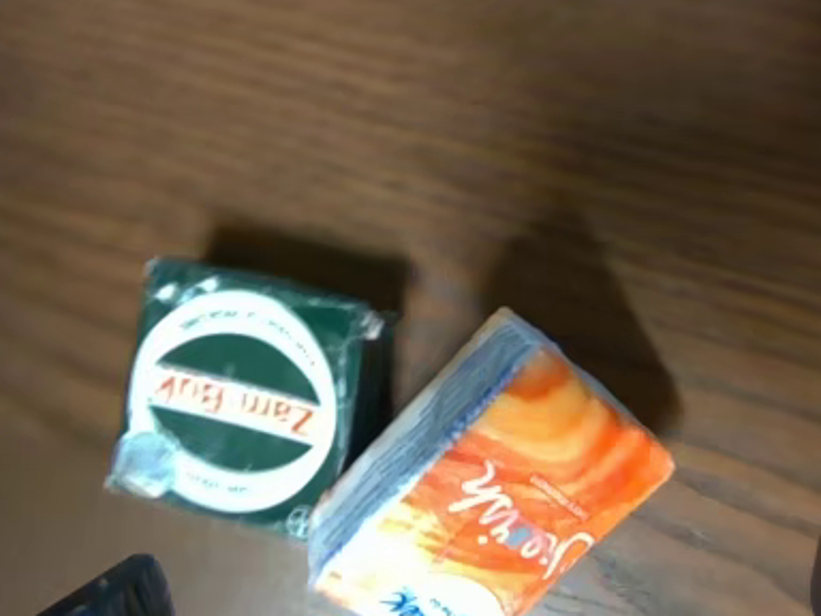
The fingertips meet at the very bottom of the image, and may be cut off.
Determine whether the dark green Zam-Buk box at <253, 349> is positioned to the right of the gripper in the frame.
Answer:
No.
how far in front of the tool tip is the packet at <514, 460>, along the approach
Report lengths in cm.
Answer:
5.0 cm or so.
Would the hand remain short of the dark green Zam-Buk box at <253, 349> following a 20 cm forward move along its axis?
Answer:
No.
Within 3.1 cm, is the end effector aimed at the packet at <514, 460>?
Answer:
Yes.
